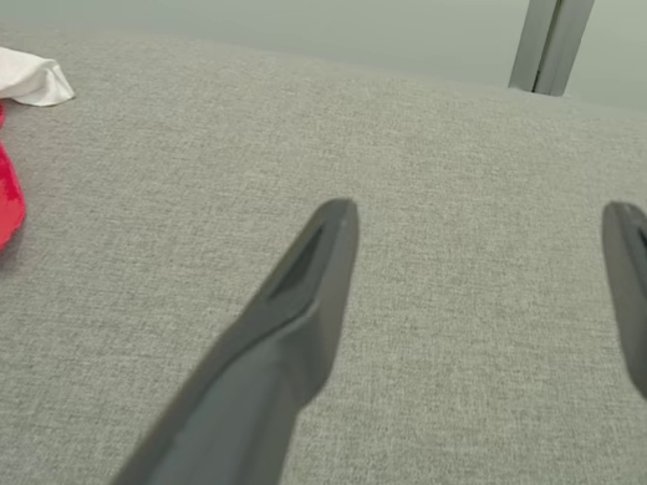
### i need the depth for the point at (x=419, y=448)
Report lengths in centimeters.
Roughly 21.0 centimeters

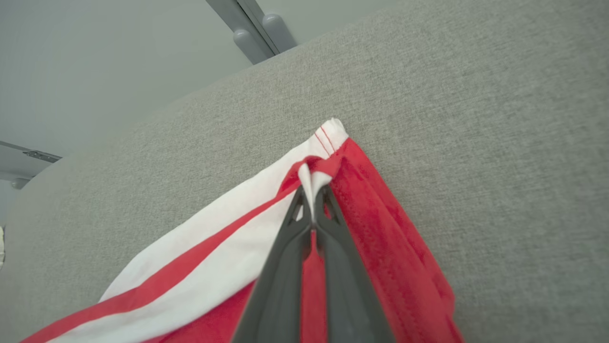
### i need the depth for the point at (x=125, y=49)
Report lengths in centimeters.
Roughly 48.5 centimeters

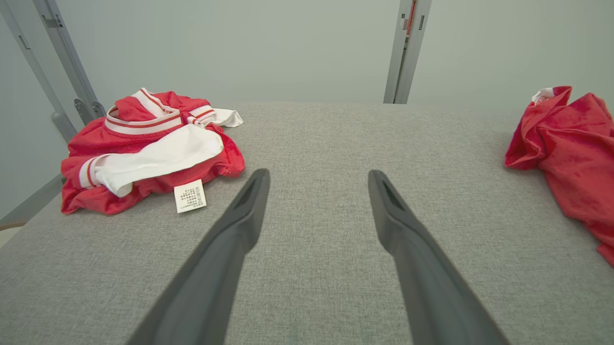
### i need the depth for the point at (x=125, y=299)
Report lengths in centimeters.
Roughly 18.3 centimeters

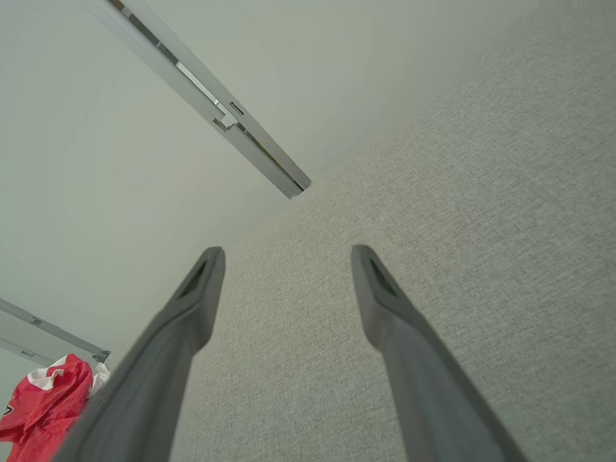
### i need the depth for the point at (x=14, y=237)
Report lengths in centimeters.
Roughly 81.3 centimeters

